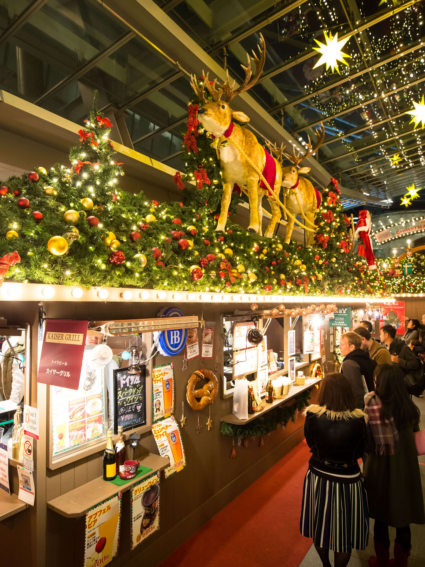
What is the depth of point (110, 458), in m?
2.842
